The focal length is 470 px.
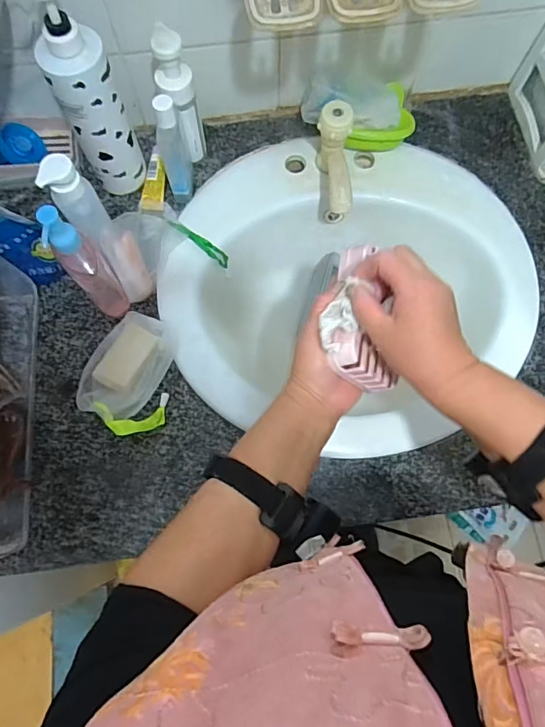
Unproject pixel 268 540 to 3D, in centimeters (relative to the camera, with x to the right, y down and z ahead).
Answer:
(-0.3, 13.6, 35.8)

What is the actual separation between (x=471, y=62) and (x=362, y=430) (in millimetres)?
660

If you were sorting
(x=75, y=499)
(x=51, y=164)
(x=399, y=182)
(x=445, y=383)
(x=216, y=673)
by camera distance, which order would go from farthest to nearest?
(x=399, y=182), (x=75, y=499), (x=51, y=164), (x=445, y=383), (x=216, y=673)

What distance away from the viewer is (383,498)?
0.550 metres

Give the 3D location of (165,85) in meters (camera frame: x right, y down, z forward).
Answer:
(-0.128, -0.333, 0.561)

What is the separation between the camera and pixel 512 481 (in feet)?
1.097

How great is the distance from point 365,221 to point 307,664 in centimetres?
59.8

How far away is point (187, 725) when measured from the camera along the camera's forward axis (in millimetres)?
173

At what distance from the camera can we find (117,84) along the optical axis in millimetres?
616

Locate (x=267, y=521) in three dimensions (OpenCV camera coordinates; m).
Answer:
(-0.004, 0.121, 0.360)

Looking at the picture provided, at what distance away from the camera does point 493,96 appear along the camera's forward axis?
719 millimetres

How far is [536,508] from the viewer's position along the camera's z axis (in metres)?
0.330

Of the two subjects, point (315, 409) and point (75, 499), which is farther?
point (75, 499)

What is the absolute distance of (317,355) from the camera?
400 millimetres

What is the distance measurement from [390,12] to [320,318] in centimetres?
30.5

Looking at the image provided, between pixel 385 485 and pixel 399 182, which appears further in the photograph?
pixel 399 182

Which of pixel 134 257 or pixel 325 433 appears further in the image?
pixel 134 257

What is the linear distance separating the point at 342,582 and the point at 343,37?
2.121 feet

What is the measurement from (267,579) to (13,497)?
1.212 feet

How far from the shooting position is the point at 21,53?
557mm

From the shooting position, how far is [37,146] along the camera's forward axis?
2.092 feet

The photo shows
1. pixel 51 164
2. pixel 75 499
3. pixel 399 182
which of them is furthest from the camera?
pixel 399 182

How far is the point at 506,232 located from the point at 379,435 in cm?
32.8
